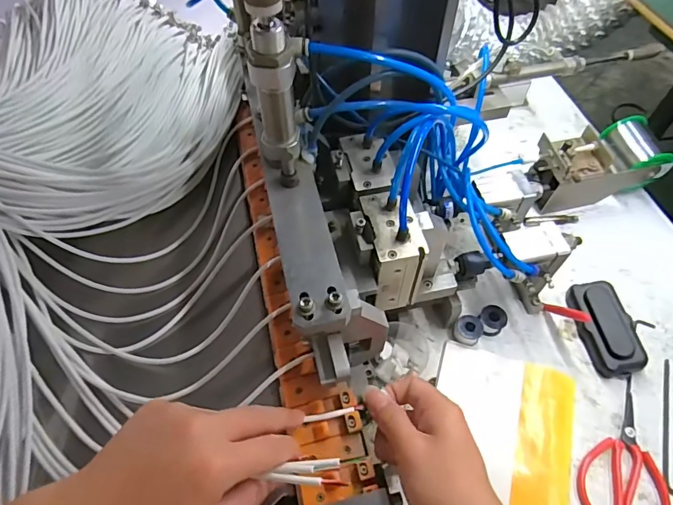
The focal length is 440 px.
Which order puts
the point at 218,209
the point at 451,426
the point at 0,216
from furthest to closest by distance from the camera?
the point at 218,209
the point at 0,216
the point at 451,426

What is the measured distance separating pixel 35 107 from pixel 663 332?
73.5 centimetres

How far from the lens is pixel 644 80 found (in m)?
1.68

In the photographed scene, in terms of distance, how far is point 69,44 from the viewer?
0.54 m

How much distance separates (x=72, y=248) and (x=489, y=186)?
0.43 meters

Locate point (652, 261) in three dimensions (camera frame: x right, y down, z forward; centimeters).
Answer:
(40.4, 1.2, 55.8)

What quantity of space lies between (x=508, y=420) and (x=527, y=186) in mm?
253

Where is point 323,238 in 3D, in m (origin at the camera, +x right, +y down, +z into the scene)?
(-0.010, -0.011, 0.333)

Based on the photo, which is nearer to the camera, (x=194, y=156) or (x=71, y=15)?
(x=194, y=156)

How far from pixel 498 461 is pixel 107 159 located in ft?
1.69

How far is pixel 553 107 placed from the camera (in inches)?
28.28

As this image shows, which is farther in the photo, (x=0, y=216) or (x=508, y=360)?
(x=508, y=360)

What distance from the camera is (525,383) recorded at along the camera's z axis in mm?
474

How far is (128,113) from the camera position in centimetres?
52.2

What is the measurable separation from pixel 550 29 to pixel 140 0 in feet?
2.24

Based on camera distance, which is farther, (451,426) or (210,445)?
(451,426)

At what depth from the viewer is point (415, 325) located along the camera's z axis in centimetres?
51.4

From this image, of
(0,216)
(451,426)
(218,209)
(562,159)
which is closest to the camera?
(451,426)

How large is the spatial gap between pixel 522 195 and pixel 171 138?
411mm

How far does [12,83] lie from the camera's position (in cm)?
47.3

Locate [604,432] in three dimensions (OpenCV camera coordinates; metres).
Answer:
(0.275, 0.185, 0.449)

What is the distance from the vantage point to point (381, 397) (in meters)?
0.34

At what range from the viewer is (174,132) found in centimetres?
52.8
